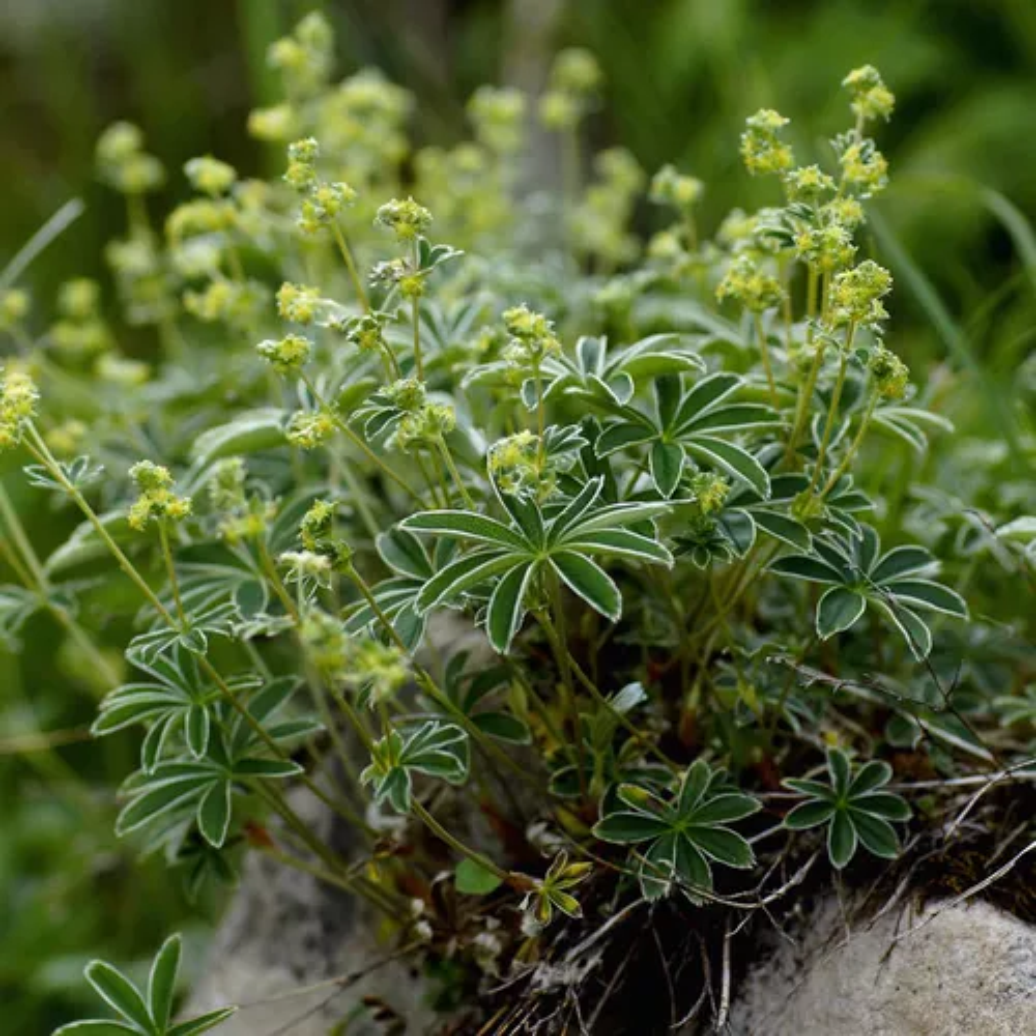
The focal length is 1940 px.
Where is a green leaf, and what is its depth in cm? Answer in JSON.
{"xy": [465, 527], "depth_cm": 31.8}
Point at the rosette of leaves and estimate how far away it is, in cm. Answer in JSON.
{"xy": [537, 554], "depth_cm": 31.5}
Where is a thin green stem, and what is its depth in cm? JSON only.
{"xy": [833, 409], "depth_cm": 32.7}
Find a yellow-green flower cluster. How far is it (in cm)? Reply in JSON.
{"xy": [315, 189], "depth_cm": 32.9}
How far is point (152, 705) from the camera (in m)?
0.347
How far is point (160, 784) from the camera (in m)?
0.344
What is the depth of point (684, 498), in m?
0.334
